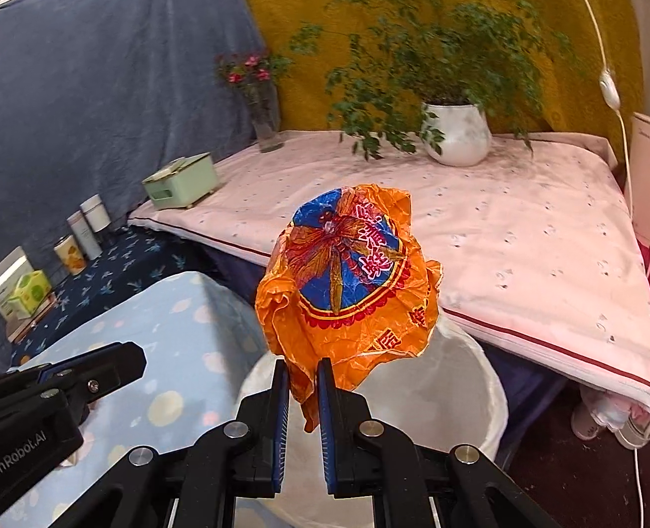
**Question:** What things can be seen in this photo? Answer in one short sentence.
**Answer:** There is a crumpled wrapper held by a gripper, a lined bin, a potted plant, flowers in a vase, some boxes and bottles, and several cloths.

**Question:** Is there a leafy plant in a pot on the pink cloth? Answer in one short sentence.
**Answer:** Yes, a leafy plant in a pot stands on the pink cloth.

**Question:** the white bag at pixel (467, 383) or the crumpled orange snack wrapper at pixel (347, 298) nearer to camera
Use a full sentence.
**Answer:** Between the white bag at pixel (467, 383) and the crumpled orange snack wrapper at pixel (347, 298), the one that comes first in depth is the crumpled orange snack wrapper.

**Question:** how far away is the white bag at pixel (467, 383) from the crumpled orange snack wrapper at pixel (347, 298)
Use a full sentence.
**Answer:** Measured point to point, the crumpled orange snack wrapper at pixel (347, 298) and the white bag at pixel (467, 383) are 231 millimeters apart.

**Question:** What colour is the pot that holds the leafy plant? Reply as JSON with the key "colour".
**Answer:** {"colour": "white"}

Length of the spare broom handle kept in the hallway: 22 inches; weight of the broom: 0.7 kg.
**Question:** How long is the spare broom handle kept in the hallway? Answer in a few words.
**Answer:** 22 inches

